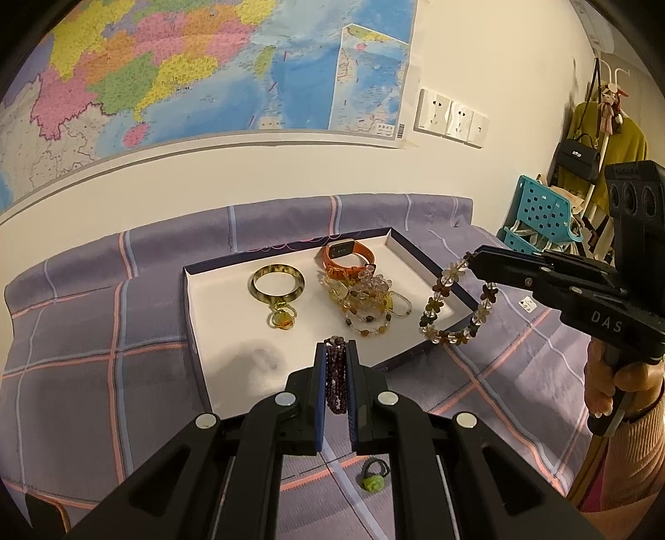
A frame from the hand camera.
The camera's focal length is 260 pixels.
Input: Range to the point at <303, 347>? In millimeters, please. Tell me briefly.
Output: Estimated at 234 mm.
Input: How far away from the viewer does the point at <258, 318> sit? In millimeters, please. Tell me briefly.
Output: The point at <258, 318> sits about 252 mm away.
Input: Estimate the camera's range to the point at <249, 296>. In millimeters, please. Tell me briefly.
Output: That's 273 mm.
